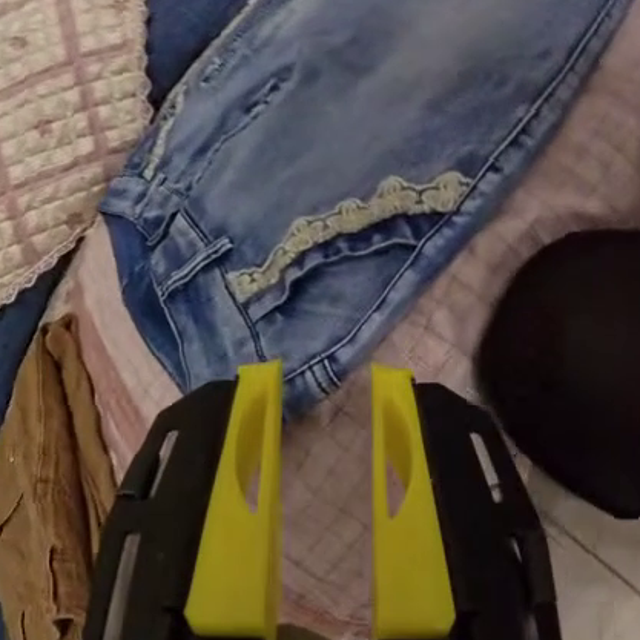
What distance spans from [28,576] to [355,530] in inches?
24.05

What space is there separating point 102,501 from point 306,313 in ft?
1.384

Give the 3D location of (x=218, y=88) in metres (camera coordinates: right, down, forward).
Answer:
(-0.182, -0.425, 0.721)

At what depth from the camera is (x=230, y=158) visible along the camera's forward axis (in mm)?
545

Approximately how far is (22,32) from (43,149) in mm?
284

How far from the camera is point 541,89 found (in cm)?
35.1

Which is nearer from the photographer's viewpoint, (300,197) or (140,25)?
(300,197)

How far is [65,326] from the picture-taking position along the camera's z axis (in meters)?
0.770

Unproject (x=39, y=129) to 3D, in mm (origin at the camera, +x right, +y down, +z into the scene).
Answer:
(-598, -423, 772)

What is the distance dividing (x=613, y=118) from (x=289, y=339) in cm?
37.9

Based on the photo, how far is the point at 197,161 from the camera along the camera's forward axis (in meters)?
0.648

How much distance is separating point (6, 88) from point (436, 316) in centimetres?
99.3

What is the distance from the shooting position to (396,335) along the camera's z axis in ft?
1.184

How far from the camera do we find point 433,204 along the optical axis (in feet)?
1.216

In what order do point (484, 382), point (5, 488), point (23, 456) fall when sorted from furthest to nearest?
1. point (5, 488)
2. point (23, 456)
3. point (484, 382)

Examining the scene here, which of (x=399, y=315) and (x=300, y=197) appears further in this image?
(x=300, y=197)

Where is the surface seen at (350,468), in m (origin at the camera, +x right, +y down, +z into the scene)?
(0.027, 0.129, 0.361)

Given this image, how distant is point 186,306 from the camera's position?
1.570 ft

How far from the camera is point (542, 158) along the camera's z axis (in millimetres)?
348

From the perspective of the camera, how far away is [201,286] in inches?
18.93

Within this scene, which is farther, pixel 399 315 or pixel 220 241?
pixel 220 241

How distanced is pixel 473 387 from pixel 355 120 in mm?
317

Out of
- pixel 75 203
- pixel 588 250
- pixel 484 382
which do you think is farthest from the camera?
pixel 75 203
